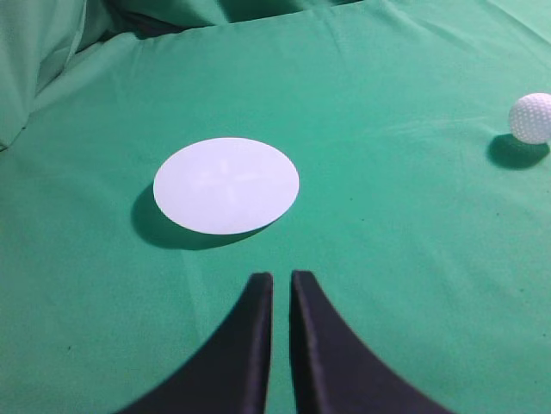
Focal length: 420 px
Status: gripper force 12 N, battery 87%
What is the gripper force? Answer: 12 N
Tell me which of the spot at (107, 64) and the spot at (133, 254) is more distant from the lens. Answer: the spot at (107, 64)
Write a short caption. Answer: A flat white disc and a dimpled white ball rest on green cloth.
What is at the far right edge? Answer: A white dimpled ball
From where the camera stands, is the spot at (75, 113) or the flat round white plate seen at (226, 184) closer? Answer: the flat round white plate seen at (226, 184)
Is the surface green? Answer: Yes, the surface is covered in green.
